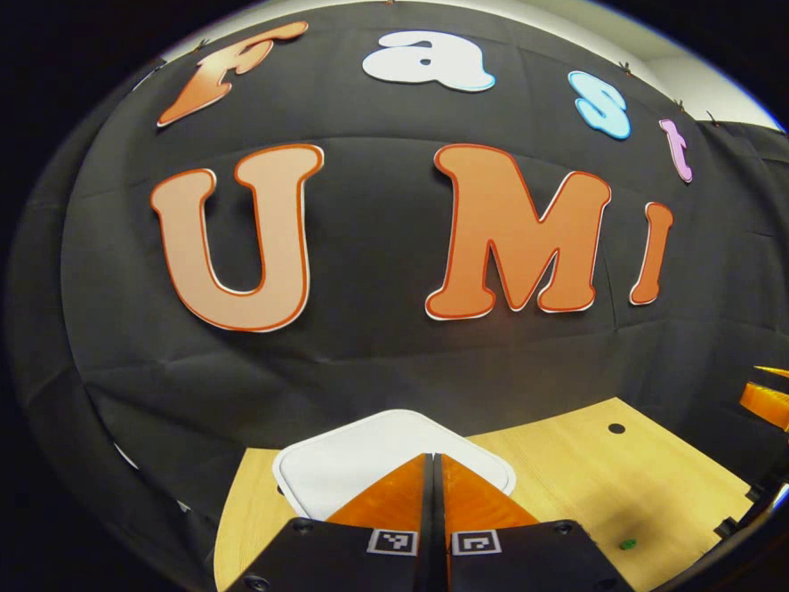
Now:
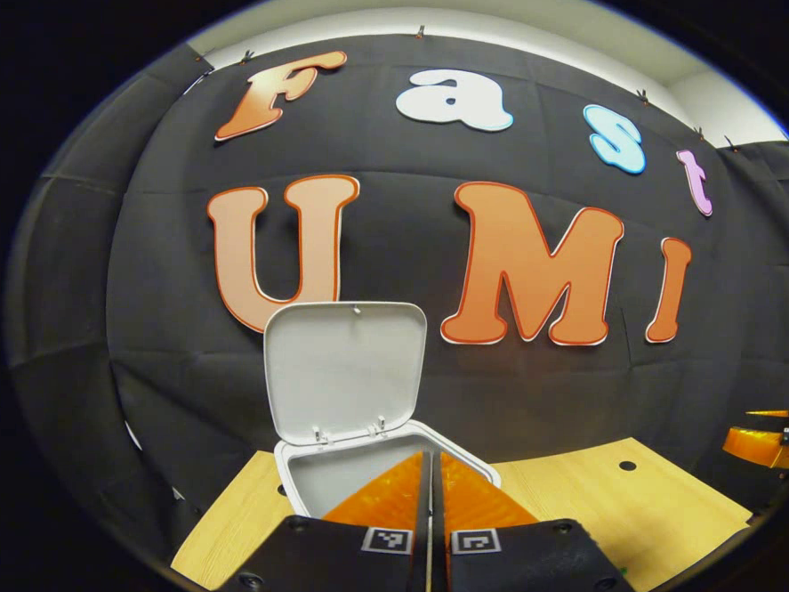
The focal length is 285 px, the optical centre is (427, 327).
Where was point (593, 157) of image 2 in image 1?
[580, 120]
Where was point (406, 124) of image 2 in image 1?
[376, 85]
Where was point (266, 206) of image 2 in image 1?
[215, 188]
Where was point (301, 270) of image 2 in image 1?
[262, 255]
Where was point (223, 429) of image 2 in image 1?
[209, 433]
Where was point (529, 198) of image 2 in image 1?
[515, 160]
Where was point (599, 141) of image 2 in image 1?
[585, 105]
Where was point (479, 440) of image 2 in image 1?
[469, 413]
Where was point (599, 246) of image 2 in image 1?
[588, 210]
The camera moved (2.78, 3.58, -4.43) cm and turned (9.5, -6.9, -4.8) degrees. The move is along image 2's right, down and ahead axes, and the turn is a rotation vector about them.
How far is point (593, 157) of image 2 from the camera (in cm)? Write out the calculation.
Match in image 1: (580, 120)
Lens distortion: too large to triangulate
Depth ≈ 44.4 cm
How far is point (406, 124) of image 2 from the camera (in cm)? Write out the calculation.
Match in image 1: (376, 85)
Lens distortion: too large to triangulate
Depth ≈ 39.6 cm
